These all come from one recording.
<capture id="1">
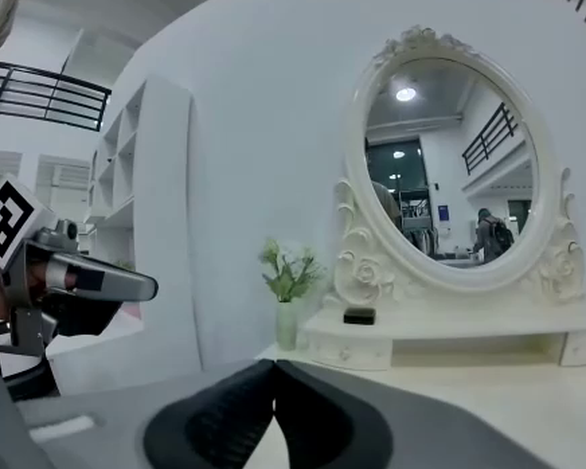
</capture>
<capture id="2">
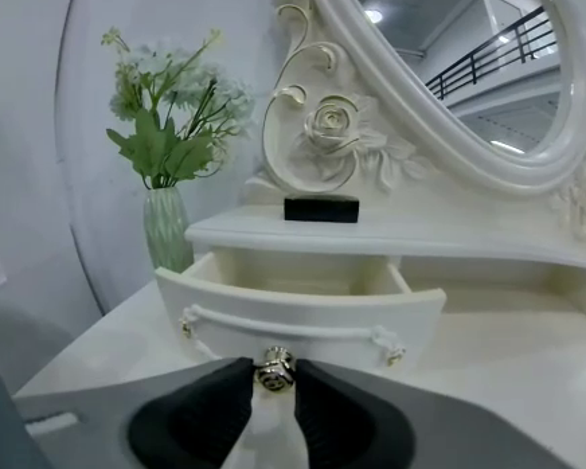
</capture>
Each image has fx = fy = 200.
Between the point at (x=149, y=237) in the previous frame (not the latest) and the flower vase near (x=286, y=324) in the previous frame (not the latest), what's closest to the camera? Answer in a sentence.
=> The flower vase near (x=286, y=324) in the previous frame (not the latest) is nearer the lens.
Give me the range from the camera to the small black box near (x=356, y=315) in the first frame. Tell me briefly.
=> Estimated at 40 centimeters.
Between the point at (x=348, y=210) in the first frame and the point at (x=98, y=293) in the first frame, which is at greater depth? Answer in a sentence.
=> The point at (x=348, y=210) in the first frame is further.
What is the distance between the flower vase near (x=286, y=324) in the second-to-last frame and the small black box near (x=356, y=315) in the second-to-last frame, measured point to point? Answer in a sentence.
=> The distance is about 17 centimeters.
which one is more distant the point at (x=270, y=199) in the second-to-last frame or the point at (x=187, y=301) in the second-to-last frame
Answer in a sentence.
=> It's the point at (x=187, y=301) in the second-to-last frame.
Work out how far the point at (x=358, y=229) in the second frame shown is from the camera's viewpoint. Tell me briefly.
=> About 16 centimeters.
